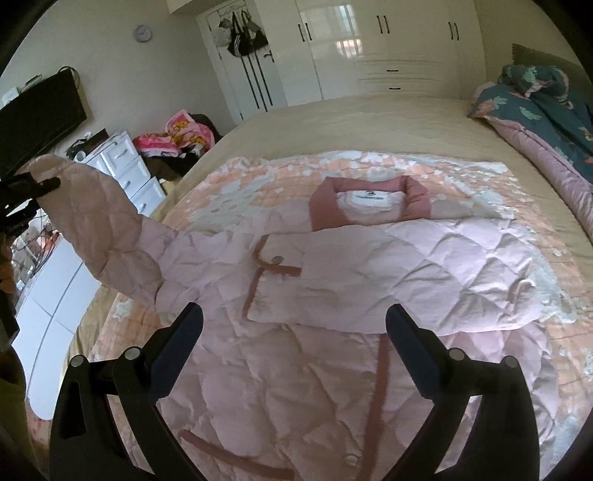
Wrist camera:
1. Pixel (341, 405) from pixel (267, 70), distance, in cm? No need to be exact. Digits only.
329
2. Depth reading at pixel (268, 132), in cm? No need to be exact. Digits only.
100
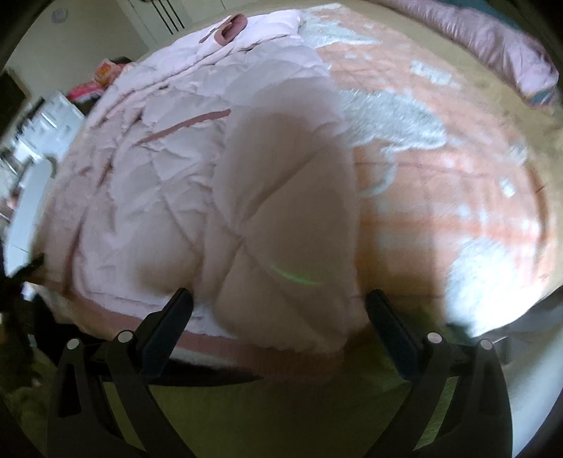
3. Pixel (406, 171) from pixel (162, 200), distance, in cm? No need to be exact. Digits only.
17
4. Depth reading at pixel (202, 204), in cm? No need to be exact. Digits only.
13
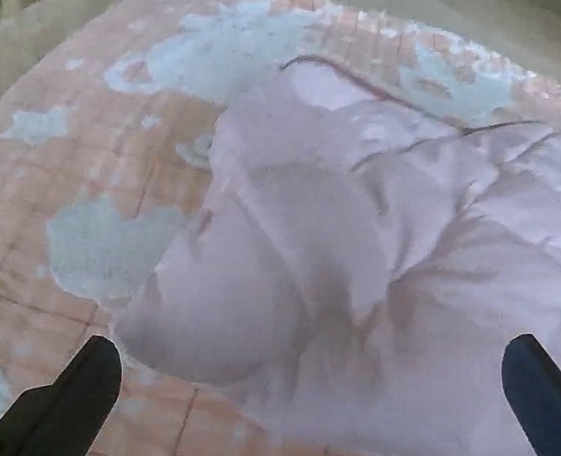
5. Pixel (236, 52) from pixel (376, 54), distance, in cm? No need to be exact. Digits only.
23
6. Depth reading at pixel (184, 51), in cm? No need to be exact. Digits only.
54
